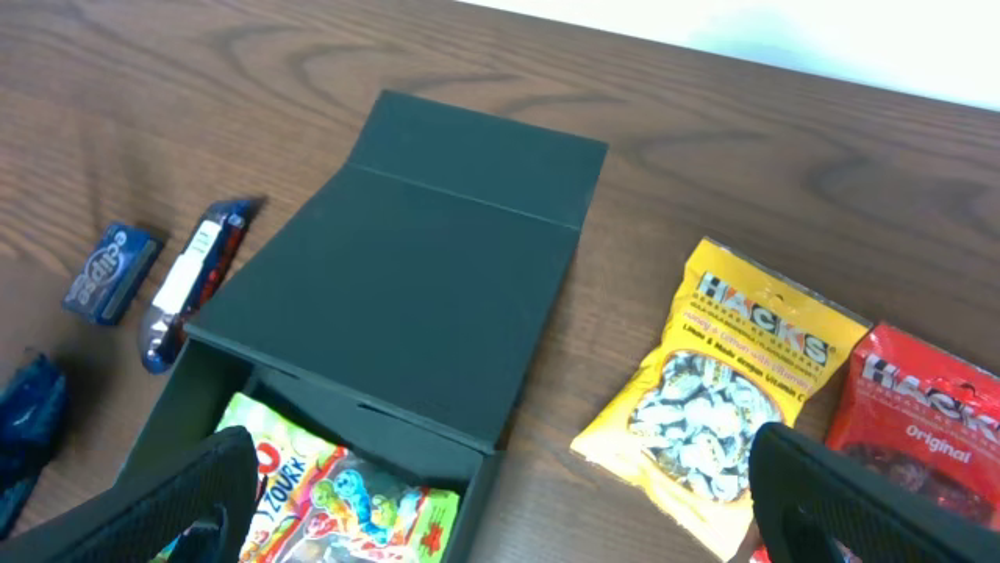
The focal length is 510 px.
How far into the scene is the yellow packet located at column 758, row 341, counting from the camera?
It's 12.4 inches away.
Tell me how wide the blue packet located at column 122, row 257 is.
roughly 1.6 inches
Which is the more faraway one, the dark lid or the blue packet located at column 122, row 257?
Farther: the blue packet
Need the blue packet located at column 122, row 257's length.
Somewhere around 3.0 inches.
